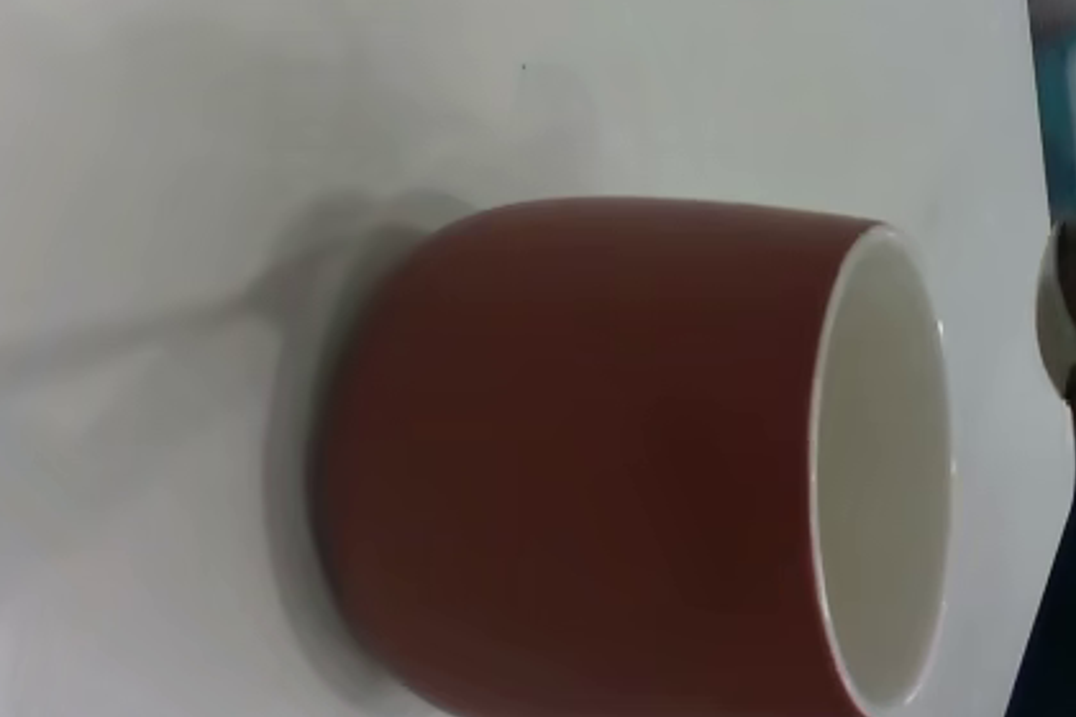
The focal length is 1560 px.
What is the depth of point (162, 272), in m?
0.230
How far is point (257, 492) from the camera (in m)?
0.246
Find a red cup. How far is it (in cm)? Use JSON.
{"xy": [639, 467], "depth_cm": 22.4}
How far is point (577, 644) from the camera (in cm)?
23.2
